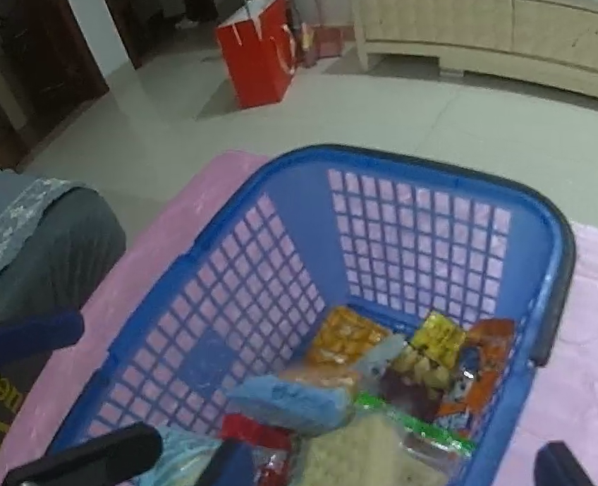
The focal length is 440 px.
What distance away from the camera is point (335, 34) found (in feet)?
5.953

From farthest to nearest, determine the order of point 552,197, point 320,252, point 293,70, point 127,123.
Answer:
point 127,123 > point 293,70 > point 552,197 > point 320,252

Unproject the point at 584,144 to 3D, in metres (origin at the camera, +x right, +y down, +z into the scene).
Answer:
(0.773, -0.320, 1.006)

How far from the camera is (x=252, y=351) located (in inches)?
10.59

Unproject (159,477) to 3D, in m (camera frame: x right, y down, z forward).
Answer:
(-0.075, 0.110, 0.186)

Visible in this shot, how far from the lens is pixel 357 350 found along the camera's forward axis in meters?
0.278

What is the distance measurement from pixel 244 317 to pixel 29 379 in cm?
51.8

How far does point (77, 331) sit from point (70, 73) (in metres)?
2.929

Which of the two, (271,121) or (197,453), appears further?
(271,121)

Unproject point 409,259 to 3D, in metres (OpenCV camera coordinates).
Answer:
(0.068, 0.010, 0.262)

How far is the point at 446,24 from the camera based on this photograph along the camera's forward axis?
1.254 metres

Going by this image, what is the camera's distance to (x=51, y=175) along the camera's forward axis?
193.1cm

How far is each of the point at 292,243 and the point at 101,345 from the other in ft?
0.747

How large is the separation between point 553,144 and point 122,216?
4.384 ft

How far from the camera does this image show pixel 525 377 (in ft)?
0.424

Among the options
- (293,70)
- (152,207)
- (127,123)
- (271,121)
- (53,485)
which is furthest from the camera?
(127,123)

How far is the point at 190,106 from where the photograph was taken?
5.936ft

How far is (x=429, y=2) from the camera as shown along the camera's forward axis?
1.231m

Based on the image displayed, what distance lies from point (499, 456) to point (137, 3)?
13.880 feet

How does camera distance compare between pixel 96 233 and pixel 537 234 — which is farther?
pixel 96 233

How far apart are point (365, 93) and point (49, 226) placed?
1.132 metres

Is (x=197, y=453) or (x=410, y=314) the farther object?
(x=410, y=314)

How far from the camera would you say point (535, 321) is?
141 mm
